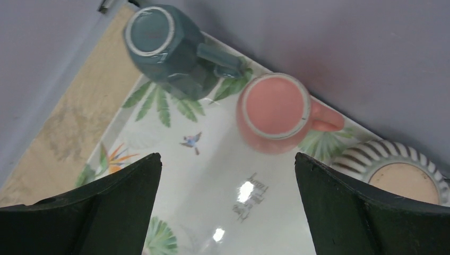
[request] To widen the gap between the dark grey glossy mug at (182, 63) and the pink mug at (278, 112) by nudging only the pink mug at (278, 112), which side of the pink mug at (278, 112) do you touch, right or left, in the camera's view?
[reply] Left
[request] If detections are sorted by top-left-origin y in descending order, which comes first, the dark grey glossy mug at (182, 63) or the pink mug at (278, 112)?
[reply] The pink mug
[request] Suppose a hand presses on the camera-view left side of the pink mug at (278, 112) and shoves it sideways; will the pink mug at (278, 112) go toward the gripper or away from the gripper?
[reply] Away from the gripper
